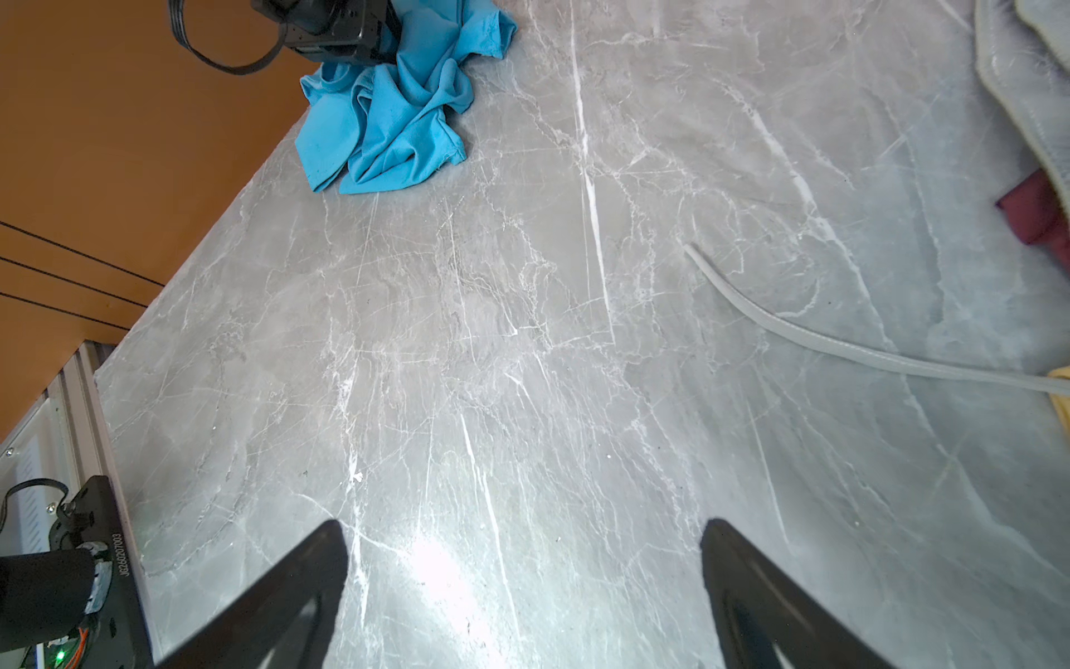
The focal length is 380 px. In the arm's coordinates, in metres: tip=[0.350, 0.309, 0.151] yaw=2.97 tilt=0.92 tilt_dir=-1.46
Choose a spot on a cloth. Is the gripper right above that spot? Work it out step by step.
Cloth: at (373, 129)
Where the gripper would land: (603, 512)
Offset right in the picture ≈ -0.175 m
Offset up in the picture ≈ 0.303 m
Picture right, in the arm's axes = (cos(yaw), sin(yaw)) = (cos(2.97), sin(2.97)) = (-0.985, 0.171)
Picture up, in the arm's axes = (-sin(yaw), cos(yaw)) = (-0.171, -0.985)
Move = offset right · picture right + offset up · picture up = -0.175 · (-0.985, 0.171) + 0.303 · (-0.171, -0.985) = (0.121, -0.328) m
Goal = tip + move = (0.350, 0.309) + (0.121, -0.328) = (0.471, -0.019) m
Distance to move = √(0.121² + (-0.328)²) = 0.350 m
Lined up (within 0.02 m)? 0.350 ≥ 0.02, so no
